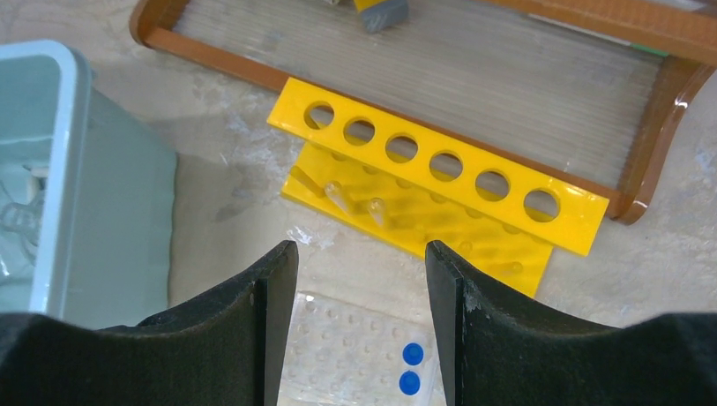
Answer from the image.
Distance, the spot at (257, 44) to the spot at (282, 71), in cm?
6.6 centimeters
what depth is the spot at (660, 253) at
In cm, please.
29.6 centimeters
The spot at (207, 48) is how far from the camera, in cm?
37.8 centimeters
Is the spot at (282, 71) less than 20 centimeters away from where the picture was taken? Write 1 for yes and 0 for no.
0
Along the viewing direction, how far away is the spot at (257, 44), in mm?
397 millimeters
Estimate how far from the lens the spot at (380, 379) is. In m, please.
0.309 meters
